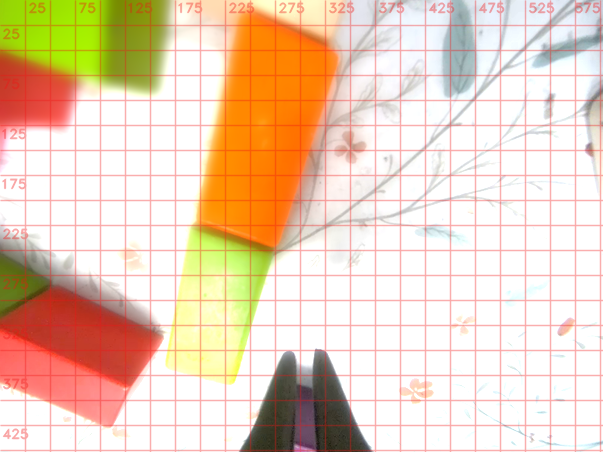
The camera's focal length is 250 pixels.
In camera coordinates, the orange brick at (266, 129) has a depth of 7.7 cm.
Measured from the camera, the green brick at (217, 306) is 9.6 cm away.
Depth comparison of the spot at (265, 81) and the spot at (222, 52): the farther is the spot at (222, 52).
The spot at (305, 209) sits 11.4 cm from the camera.
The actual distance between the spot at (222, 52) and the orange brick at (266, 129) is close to 4.4 cm.
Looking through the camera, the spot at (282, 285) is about 12.6 cm away.
